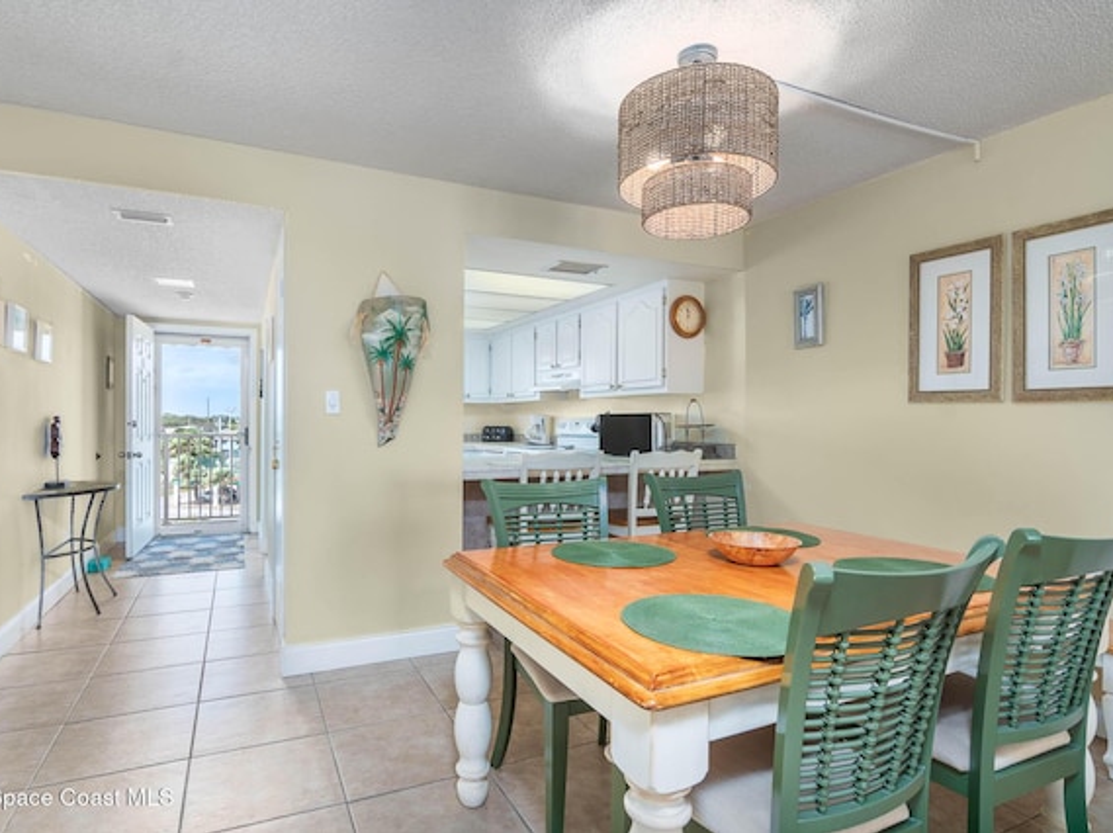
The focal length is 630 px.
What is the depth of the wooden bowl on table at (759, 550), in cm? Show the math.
Edges: (707, 536), (801, 544)
Real span ≈ 25.9 cm
Span in pixels = √((801 − 707)² + (544 − 536)²) = 94 px
Depth = focal length × real span ÷ span in pixels = 630 × 25.9 ÷ 94 = 173.6 cm
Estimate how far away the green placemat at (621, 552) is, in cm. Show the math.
Edges: (552, 554), (675, 554)
Real span ≈ 35.7 cm
Span in pixels = 675 − 552 = 123 px
Depth = focal length × real span ÷ span in pixels = 630 × 35.7 ÷ 123 = 182.9 cm
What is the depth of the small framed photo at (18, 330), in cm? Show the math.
Edges: (16, 303), (16, 352)
Real span ≈ 25.0 cm
Span in pixels = 352 − 303 = 49 px
Depth = focal length × real span ÷ span in pixels = 630 × 25.0 ÷ 49 = 321.4 cm
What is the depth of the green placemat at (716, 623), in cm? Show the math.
Edges: (622, 611), (787, 635)
Real span ≈ 32.5 cm
Span in pixels = √((787 − 622)² + (635 − 611)²) = 167 px
Depth = focal length × real span ÷ span in pixels = 630 × 32.5 ÷ 167 = 122.6 cm
